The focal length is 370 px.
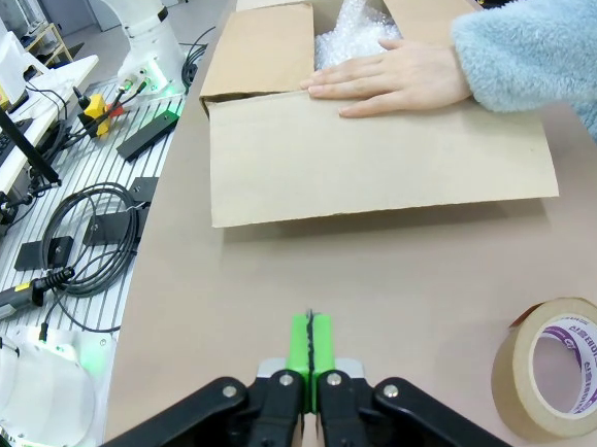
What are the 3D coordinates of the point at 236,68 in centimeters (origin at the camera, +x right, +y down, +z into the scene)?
(-6.9, -17.5, 38.6)

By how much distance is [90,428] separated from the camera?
1.311 feet

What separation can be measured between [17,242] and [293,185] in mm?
698

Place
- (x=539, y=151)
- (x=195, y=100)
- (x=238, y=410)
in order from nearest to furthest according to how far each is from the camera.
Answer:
(x=238, y=410), (x=539, y=151), (x=195, y=100)

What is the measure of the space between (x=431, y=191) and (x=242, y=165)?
17.2cm

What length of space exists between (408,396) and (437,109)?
28.5cm

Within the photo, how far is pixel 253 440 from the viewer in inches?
3.10

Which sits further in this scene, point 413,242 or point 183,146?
point 183,146

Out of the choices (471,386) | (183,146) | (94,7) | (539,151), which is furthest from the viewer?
(94,7)

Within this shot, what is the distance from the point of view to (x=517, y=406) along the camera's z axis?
0.21 m

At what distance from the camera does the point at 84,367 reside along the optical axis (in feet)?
1.50

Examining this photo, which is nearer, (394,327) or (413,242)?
(394,327)

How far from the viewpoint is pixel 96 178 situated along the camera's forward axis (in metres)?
0.71

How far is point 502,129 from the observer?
30.3 centimetres

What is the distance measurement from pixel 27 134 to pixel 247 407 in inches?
40.95

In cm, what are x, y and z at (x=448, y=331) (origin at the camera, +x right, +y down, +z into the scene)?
(12.9, 9.2, 29.0)

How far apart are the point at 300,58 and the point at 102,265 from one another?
0.46 meters

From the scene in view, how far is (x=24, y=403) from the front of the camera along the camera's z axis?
308 millimetres

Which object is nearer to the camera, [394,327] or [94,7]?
[394,327]

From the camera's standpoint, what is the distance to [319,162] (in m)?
0.33

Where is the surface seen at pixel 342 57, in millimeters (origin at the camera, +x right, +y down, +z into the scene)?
(52, -192, 394)

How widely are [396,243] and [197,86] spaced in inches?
16.94

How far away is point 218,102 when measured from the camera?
364 mm
